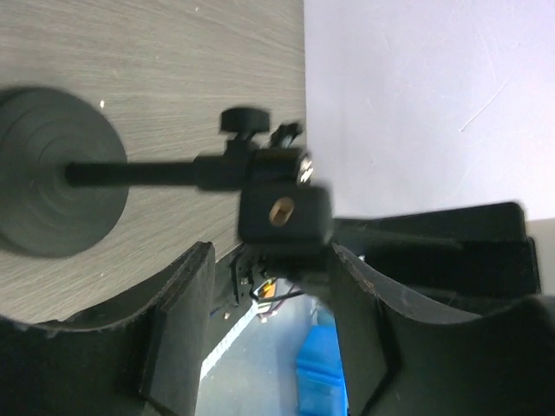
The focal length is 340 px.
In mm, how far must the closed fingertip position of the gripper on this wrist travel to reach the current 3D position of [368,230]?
65

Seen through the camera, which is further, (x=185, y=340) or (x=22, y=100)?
(x=22, y=100)

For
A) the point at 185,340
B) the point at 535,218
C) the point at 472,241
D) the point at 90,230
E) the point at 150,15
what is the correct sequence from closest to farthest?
the point at 185,340, the point at 472,241, the point at 90,230, the point at 150,15, the point at 535,218

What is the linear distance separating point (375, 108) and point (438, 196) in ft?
0.745

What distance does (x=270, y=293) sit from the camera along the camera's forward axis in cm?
59.2

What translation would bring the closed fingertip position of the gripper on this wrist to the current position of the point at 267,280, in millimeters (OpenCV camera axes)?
(-15, 101, 427)

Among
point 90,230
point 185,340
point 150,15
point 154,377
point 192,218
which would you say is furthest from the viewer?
point 192,218

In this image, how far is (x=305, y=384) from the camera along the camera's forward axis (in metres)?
0.747

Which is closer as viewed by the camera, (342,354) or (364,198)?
(342,354)

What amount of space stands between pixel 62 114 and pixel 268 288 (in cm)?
43.2

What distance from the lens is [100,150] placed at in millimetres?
243

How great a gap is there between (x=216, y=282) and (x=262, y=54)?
342 millimetres

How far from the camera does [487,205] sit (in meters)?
0.184

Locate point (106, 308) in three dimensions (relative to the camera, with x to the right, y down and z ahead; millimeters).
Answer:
(-40, 23, 78)

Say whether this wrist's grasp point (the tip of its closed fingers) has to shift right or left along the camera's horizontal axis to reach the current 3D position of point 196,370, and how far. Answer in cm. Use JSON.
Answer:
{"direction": "left", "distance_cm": 2.5}

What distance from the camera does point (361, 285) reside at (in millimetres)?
96

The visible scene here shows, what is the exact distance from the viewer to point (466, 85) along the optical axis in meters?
0.636

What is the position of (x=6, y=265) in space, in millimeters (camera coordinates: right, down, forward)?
(-167, 34, 207)

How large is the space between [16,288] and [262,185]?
179 millimetres

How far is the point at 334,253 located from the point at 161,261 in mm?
243

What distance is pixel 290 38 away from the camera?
613mm

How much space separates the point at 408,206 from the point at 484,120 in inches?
8.77

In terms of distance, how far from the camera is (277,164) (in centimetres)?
16.3

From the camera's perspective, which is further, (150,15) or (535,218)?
(535,218)

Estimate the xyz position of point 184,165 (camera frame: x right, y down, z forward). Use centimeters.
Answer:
(-5.1, -2.4, 18.3)

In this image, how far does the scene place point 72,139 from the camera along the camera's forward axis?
22.2cm

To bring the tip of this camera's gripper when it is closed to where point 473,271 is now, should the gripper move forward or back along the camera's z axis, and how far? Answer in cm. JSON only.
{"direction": "forward", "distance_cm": 3.9}
